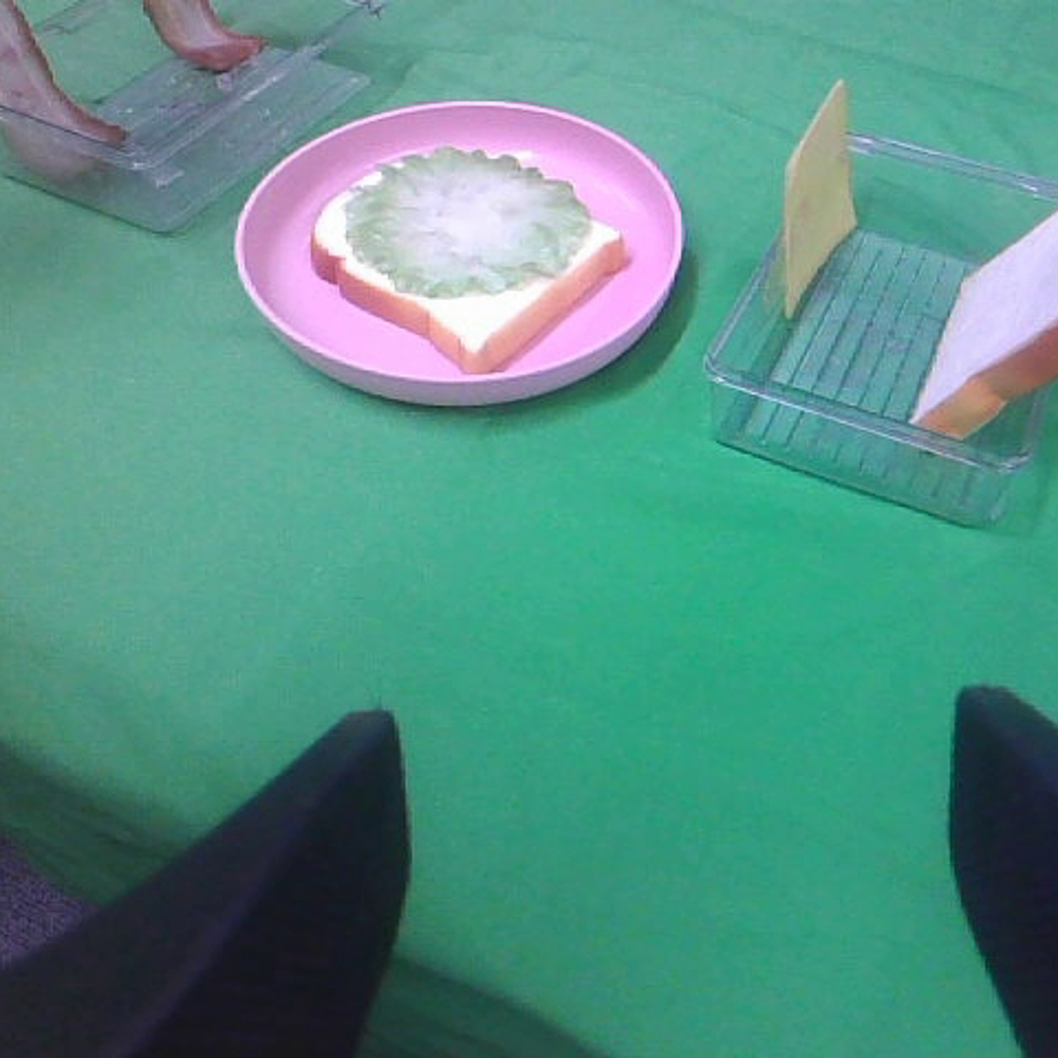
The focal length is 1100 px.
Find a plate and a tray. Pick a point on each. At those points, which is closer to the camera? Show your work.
Plate: at (347, 342), depth: about 49.6 cm
Tray: at (887, 276), depth: about 55.3 cm
Comparison: 49.6 < 55.3
Answer: plate
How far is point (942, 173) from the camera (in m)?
0.558
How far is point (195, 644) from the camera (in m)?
0.401
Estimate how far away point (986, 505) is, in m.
0.448
